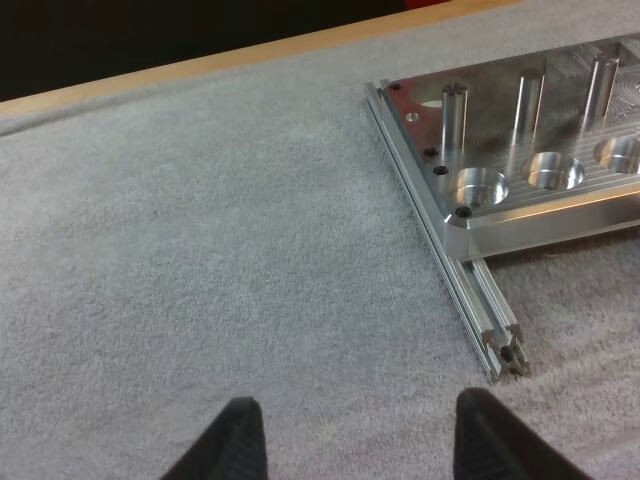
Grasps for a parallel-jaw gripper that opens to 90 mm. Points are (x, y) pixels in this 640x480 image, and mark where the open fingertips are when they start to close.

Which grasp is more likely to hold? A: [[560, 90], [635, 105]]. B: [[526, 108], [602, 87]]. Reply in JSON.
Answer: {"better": "A", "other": "blocked"}

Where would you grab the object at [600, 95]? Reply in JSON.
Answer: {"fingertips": [[587, 75], [613, 118]]}

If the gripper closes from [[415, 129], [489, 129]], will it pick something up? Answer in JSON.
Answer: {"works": true}

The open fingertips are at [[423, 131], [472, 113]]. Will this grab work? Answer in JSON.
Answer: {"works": true}

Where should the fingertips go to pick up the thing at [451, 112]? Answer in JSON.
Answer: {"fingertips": [[425, 126], [480, 126]]}

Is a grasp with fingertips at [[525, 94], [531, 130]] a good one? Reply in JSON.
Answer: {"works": true}

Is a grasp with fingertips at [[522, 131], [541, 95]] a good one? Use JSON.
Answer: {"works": true}

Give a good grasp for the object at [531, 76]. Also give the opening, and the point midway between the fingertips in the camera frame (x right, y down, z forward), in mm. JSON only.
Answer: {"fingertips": [[499, 109], [554, 113]], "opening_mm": 38, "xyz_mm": [139, -100, 438]}

